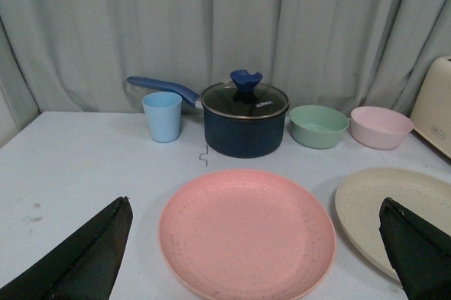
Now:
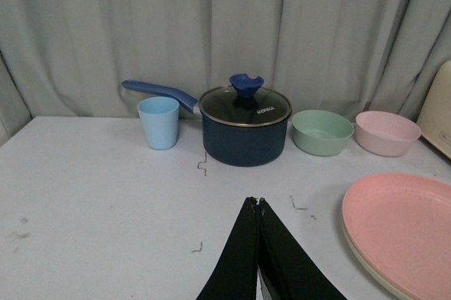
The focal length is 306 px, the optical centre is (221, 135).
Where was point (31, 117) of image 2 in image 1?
[39, 112]
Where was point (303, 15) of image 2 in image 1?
[300, 14]
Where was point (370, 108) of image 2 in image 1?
[365, 104]
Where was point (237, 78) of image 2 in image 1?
[237, 73]
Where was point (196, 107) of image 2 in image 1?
[198, 101]
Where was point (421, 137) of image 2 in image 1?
[413, 131]
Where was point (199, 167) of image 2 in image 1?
[200, 158]
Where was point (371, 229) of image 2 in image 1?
[363, 214]
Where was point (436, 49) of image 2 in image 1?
[428, 46]
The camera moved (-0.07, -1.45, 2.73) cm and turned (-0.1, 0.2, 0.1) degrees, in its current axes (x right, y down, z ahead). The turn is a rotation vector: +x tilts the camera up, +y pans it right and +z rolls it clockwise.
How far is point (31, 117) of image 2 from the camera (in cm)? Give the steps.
Same point in image 1: (39, 112)
Lens distortion: small
Corrected for the turn = (39, 112) rotated by (0.1, -0.2, -0.1) degrees = (37, 112)
Disparity in x = 37 - 31 = 6 px, too small to triangulate
Depth by eye ~ 69.0 cm
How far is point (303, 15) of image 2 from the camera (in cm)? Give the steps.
Same point in image 1: (300, 14)
Lens distortion: small
Corrected for the turn = (300, 14) rotated by (0.1, -0.2, -0.1) degrees = (299, 13)
Disparity in x = 299 - 303 = -4 px, too small to triangulate
Depth by eye ~ 53.4 cm
